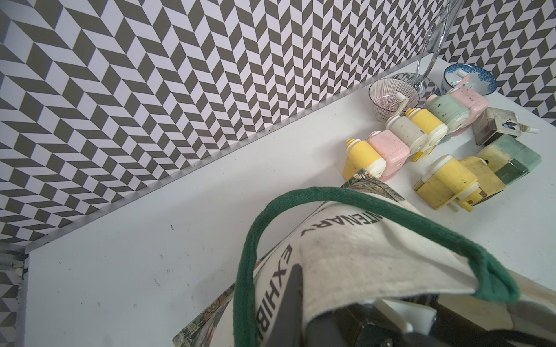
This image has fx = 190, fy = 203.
> Which one is farther, camera-wise: the surface at (110, 27) or the surface at (159, 263)?
the surface at (159, 263)
> What's the as-the-crow-flies distance from the surface at (309, 145) to the surface at (202, 38)?
about 12.5 inches
> From the camera's point of view, is the surface at (305, 313) or the surface at (470, 186) farther away?
the surface at (470, 186)
> What's the camera's distance to the surface at (309, 145)?
about 20.9 inches
> Estimate the camera's range to the surface at (156, 32).
about 11.5 inches
> From where this photo was taken, how far away is the surface at (202, 38)?
about 12.9 inches
